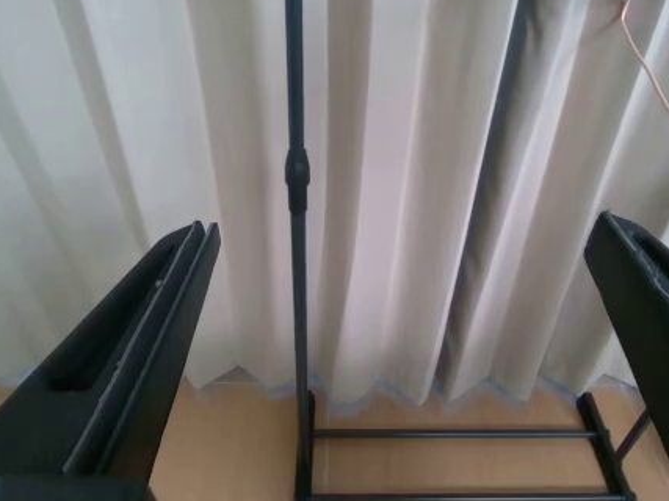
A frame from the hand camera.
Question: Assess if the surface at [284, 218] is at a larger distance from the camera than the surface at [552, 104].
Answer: Yep.

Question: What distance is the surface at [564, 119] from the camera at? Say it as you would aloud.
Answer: Eighty-eight centimetres.

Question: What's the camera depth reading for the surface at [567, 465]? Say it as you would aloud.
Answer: One hundred twenty-two centimetres.

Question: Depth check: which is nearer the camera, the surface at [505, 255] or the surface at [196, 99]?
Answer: The surface at [196, 99].

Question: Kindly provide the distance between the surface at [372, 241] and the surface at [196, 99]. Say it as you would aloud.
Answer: Forty-one centimetres.

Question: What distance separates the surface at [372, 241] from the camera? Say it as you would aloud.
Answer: One hundred one centimetres.

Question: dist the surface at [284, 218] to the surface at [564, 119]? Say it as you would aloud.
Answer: Fifty-four centimetres.

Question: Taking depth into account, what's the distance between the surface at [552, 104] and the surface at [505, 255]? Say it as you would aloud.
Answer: Thirty-two centimetres.

